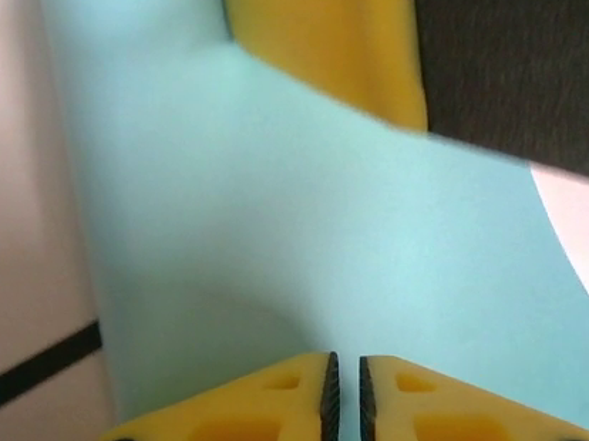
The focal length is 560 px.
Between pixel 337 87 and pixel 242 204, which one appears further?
pixel 242 204

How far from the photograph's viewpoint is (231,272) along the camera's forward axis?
9.2 centimetres

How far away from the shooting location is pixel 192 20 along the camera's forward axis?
86 mm

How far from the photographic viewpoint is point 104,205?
0.265 ft

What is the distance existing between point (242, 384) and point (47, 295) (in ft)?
0.094

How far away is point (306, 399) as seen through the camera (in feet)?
0.249

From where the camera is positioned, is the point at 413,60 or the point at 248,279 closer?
the point at 413,60

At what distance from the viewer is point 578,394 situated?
154 millimetres

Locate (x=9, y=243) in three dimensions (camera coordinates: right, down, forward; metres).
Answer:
(-0.036, 0.003, 0.075)

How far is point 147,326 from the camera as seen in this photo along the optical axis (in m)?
0.085

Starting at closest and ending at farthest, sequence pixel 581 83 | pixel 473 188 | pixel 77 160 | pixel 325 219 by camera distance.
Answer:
pixel 581 83
pixel 77 160
pixel 325 219
pixel 473 188

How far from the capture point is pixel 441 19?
2.30 inches

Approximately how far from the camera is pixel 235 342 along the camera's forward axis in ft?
0.305

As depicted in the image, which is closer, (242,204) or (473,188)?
(242,204)

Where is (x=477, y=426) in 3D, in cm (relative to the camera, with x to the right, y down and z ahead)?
(2.3, 2.6, 7.0)

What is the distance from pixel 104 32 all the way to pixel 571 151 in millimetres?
64

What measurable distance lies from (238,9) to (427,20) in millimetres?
35

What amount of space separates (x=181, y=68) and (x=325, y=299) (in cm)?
4.7

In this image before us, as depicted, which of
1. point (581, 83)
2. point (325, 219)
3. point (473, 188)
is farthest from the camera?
point (473, 188)

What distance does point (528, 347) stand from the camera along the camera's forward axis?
14.0cm

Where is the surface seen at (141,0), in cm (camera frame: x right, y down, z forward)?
(-2.2, -3.2, 8.2)

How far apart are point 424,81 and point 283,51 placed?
0.024 metres

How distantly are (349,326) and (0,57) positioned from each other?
0.233 ft
